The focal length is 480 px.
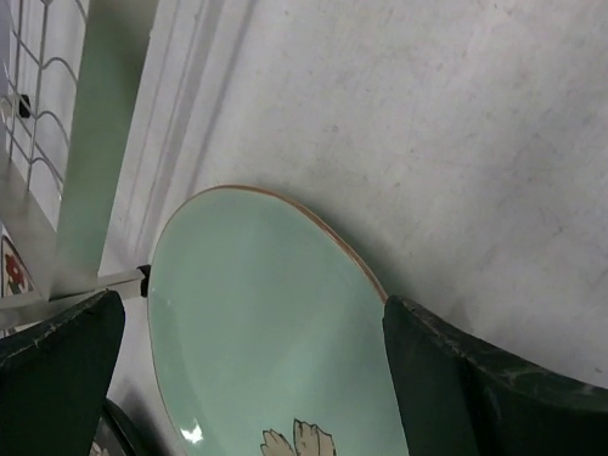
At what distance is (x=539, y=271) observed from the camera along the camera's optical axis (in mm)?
163

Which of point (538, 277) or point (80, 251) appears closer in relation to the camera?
point (538, 277)

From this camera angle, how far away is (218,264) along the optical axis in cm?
26.4

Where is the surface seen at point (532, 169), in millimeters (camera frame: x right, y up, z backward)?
(73, 19, -160)

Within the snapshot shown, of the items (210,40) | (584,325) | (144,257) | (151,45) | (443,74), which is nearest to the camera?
(584,325)

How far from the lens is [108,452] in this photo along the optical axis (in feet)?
1.292

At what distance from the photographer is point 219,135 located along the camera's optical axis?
0.264 m

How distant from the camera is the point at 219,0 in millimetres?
249

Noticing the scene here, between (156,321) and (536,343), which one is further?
(156,321)

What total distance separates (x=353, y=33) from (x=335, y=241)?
0.085 metres

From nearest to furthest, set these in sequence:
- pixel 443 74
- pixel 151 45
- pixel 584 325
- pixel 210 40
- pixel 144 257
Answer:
1. pixel 584 325
2. pixel 443 74
3. pixel 210 40
4. pixel 151 45
5. pixel 144 257

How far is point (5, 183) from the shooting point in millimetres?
345

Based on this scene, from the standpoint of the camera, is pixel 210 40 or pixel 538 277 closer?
pixel 538 277

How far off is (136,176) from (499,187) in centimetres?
24.8

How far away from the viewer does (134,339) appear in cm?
37.4

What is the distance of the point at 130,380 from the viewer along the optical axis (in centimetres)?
38.9

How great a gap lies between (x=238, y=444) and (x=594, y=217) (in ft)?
0.738

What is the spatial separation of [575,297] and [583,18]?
0.273 ft

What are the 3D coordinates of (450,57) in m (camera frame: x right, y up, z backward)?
(0.051, 0.059, -0.173)

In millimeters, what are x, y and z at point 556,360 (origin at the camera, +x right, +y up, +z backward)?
(84, -44, -162)

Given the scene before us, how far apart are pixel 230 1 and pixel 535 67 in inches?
6.07

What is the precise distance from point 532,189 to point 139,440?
0.328 metres

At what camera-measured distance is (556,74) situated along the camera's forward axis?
15.2 centimetres
